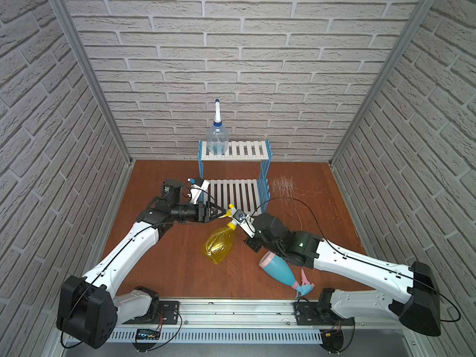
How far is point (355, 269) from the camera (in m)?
0.47
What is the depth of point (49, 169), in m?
0.68
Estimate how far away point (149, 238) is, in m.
0.53
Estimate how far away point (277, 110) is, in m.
1.03
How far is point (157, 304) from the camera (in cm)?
68.9
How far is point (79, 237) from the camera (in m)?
0.85
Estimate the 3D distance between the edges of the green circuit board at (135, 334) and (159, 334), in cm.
8.6
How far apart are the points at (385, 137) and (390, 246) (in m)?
0.44
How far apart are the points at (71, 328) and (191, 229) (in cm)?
57.4
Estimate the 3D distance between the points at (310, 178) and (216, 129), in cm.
64.2
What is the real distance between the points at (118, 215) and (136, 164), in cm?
32.7
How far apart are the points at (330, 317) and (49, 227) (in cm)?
92.0
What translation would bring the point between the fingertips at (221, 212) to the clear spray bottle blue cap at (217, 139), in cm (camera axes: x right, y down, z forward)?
-1.5, -28.0, 15.0
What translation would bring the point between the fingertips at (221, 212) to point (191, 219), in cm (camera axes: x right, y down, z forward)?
-9.4, 1.4, -6.1
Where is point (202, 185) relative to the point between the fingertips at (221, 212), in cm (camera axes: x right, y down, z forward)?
-6.4, -9.1, -2.9
